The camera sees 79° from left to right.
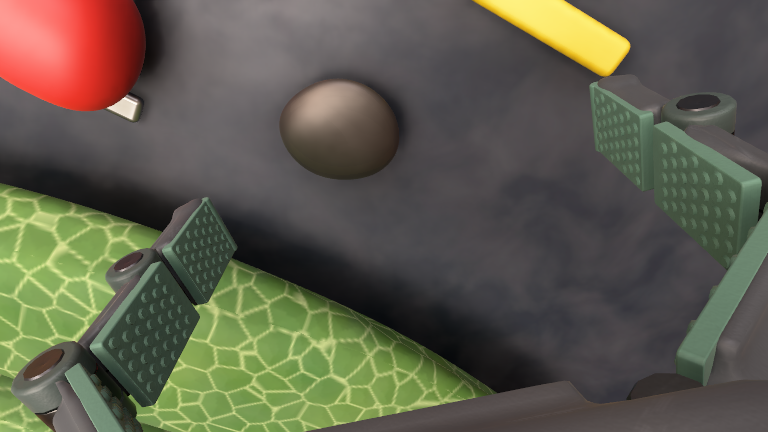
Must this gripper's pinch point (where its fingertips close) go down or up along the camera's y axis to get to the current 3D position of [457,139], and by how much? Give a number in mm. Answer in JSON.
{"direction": "up", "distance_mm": 23}

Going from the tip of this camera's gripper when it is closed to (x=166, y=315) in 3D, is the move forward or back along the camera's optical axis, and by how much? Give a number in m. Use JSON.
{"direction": "back", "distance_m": 0.033}

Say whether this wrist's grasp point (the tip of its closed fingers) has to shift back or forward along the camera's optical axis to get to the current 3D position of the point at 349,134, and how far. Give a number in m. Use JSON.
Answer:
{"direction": "forward", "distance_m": 0.042}

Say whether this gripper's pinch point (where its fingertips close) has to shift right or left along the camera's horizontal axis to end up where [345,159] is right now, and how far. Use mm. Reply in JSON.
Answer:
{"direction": "left", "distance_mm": 23}

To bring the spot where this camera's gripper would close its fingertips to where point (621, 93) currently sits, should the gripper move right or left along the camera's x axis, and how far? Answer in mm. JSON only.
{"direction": "right", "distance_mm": 65}

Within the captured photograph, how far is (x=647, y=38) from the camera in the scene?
21.3 centimetres

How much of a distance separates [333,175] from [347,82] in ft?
0.16

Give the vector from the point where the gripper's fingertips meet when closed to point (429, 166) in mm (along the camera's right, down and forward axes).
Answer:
(20, -10, 77)

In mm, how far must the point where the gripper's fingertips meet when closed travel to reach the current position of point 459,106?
78

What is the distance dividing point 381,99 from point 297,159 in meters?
0.05

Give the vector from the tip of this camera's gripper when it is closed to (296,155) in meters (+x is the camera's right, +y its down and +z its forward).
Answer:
(-0.047, -0.014, 0.056)

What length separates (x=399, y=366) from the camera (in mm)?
239

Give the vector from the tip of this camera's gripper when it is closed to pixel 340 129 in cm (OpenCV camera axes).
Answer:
(-2.4, -2.3, 4.1)

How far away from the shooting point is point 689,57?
217 millimetres

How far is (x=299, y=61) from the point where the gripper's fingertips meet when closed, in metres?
0.09

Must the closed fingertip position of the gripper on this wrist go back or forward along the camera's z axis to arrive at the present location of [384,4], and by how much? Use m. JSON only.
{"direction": "forward", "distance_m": 0.036}

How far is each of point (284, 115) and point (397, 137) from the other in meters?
0.05

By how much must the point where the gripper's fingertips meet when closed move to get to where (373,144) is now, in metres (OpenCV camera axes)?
(-0.009, -0.018, 0.048)

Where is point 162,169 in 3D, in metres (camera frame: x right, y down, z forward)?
(-0.118, -0.025, 0.248)

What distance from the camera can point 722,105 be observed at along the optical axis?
11.3 cm
